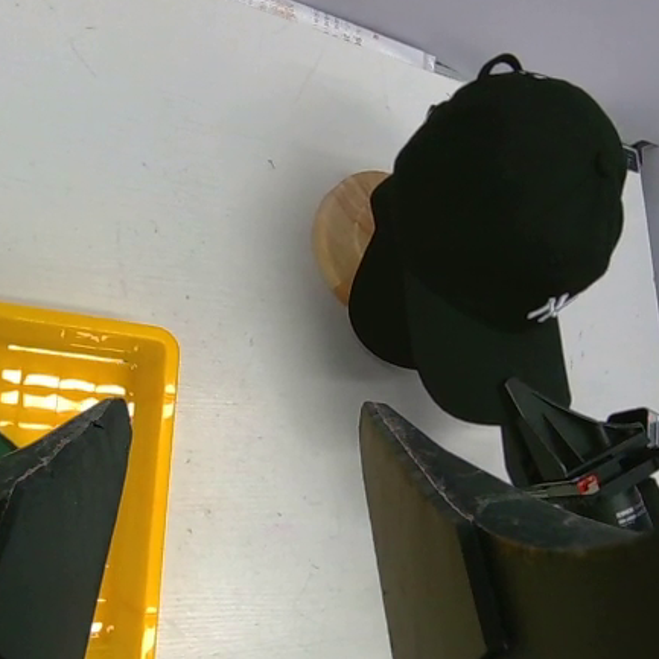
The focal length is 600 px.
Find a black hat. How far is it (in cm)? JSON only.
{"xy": [499, 212], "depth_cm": 40.3}
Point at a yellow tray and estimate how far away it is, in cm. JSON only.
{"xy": [23, 366], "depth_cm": 44.8}
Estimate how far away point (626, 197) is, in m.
0.830
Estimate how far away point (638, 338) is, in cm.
78.3
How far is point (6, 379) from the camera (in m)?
0.441
